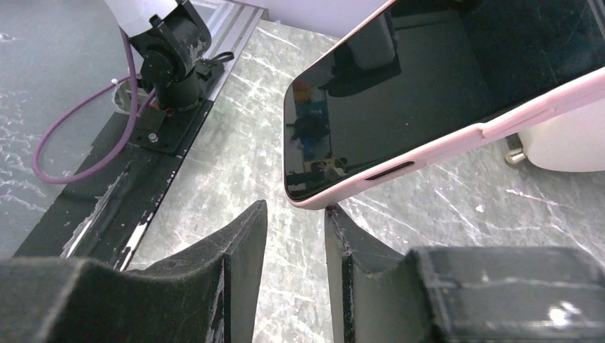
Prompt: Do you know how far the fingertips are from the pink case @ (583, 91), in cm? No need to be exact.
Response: 11 centimeters

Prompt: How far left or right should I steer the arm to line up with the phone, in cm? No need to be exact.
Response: right by 5 centimeters

